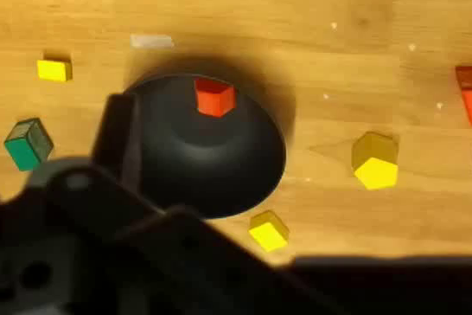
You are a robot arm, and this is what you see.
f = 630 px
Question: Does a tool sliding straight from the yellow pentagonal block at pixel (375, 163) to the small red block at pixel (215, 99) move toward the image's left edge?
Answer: yes

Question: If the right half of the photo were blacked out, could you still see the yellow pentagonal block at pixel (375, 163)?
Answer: no

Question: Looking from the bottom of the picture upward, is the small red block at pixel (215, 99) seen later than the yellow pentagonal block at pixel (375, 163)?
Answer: yes

